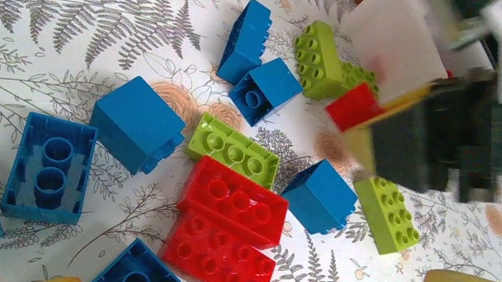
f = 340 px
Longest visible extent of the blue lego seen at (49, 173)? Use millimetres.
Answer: About 50 millimetres.
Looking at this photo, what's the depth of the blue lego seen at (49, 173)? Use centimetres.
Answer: About 15.9 centimetres.
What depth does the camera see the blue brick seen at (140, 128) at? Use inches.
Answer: About 7.0 inches.
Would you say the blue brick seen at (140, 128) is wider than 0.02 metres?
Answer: Yep.
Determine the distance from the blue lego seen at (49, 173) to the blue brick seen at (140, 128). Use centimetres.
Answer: About 4.8 centimetres.
